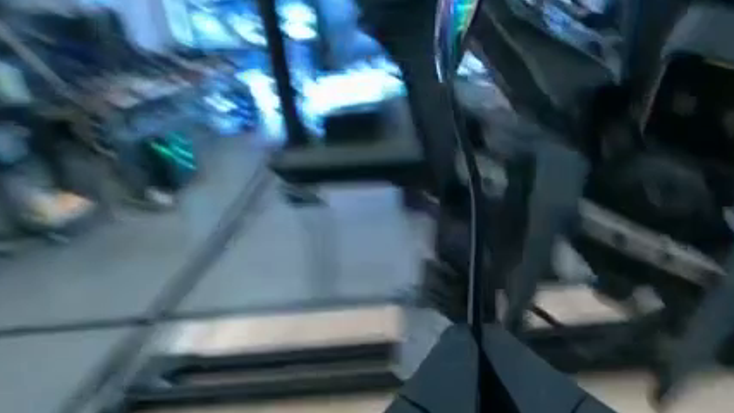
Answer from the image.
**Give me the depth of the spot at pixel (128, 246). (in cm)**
Looks like 373.1 cm.

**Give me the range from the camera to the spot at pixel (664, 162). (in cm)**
21.9 cm or so.

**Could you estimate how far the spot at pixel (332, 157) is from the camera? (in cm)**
Roughly 92.7 cm from the viewpoint.

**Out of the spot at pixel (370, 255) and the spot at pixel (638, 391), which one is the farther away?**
The spot at pixel (370, 255) is more distant.

